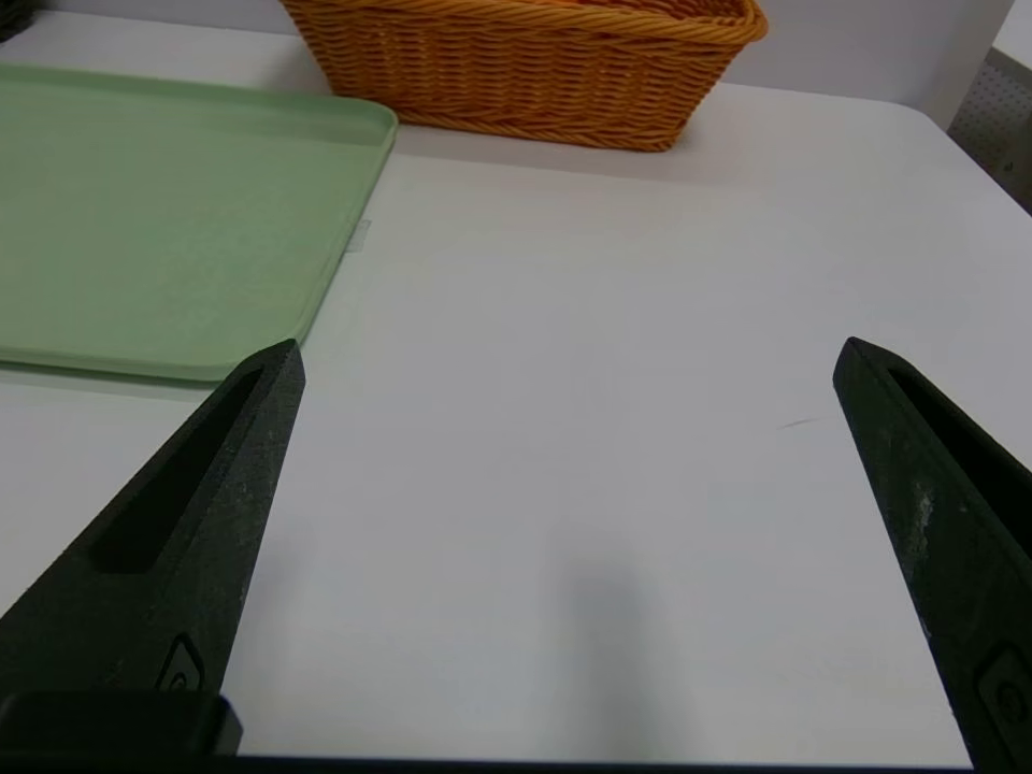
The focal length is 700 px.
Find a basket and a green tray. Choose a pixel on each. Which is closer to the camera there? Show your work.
Basket: at (565, 71), depth ≈ 40.9 cm
Green tray: at (92, 221), depth ≈ 33.0 cm
Compare the depths: 33.0 < 40.9
Closer: green tray
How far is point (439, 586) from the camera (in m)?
0.206
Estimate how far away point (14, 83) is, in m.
0.437
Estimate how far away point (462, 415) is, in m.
0.260
